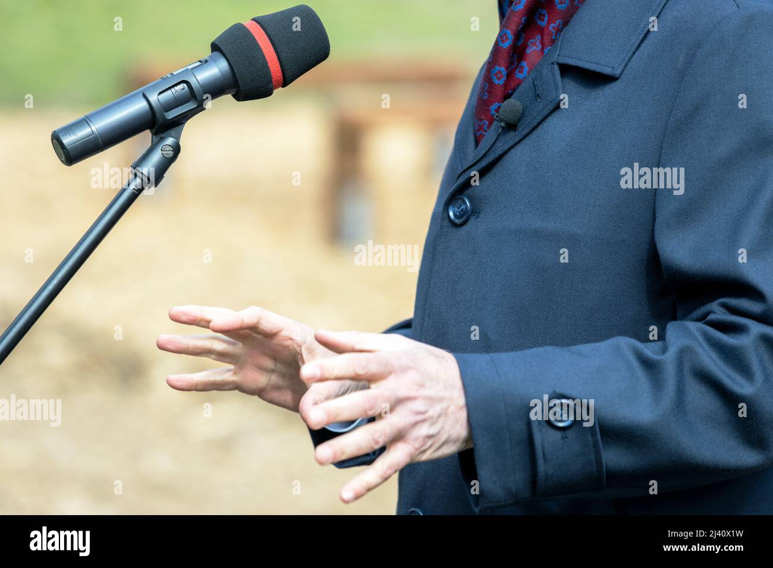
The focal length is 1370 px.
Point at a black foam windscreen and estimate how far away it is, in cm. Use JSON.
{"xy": [245, 63], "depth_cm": 106.3}
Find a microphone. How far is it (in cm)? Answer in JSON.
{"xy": [204, 82], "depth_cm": 103.8}
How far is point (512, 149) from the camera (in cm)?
112.6
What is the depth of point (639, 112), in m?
1.074
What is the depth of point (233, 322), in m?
1.080
